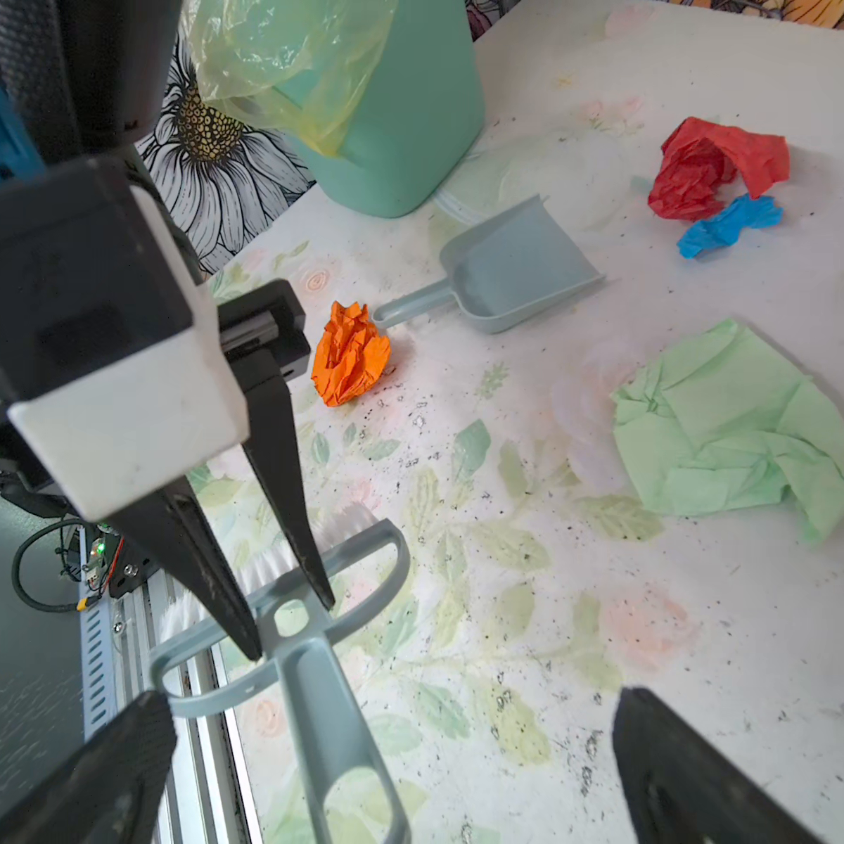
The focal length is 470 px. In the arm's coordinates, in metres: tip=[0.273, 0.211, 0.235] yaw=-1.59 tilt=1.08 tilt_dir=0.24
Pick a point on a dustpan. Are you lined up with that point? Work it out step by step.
Dustpan: pixel (515, 265)
Going straight down, the gripper lands at: (559, 740)
Offset right in the picture ~ 0.027 m, ignoring height (the point only appears left of the landing spot because of the viewpoint)
Offset up in the picture ~ 0.353 m
Picture right, in the arm's axes = (cos(yaw), sin(yaw)) = (cos(-1.59), sin(-1.59)) = (-0.019, -1.000)
Picture up, in the arm's axes = (-sin(yaw), cos(yaw)) = (1.000, -0.019)
Move = offset right * picture right + offset up * picture up = 0.027 * (-0.019, -1.000) + 0.353 * (1.000, -0.019) = (0.352, -0.034) m
Target = tip + move = (0.273, 0.211) + (0.352, -0.034) = (0.625, 0.177) m
Distance to move = sqrt(0.352**2 + (-0.034)**2) = 0.354 m
Lined up (within 0.02 m)? 0.354 >= 0.02, so no
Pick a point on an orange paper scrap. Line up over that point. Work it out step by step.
Orange paper scrap: pixel (352, 349)
Going straight down, the gripper lands at: (559, 740)
Offset right in the picture ~ -0.135 m
Offset up in the picture ~ 0.306 m
Picture right, in the arm's axes = (cos(yaw), sin(yaw)) = (cos(-1.59), sin(-1.59)) = (-0.019, -1.000)
Picture up, in the arm's axes = (-sin(yaw), cos(yaw)) = (1.000, -0.019)
Move = offset right * picture right + offset up * picture up = -0.135 * (-0.019, -1.000) + 0.306 * (1.000, -0.019) = (0.309, 0.129) m
Target = tip + move = (0.273, 0.211) + (0.309, 0.129) = (0.582, 0.340) m
Distance to move = sqrt(0.309**2 + 0.129**2) = 0.335 m
Lined up to begin with (within 0.02 m)? 0.335 >= 0.02, so no
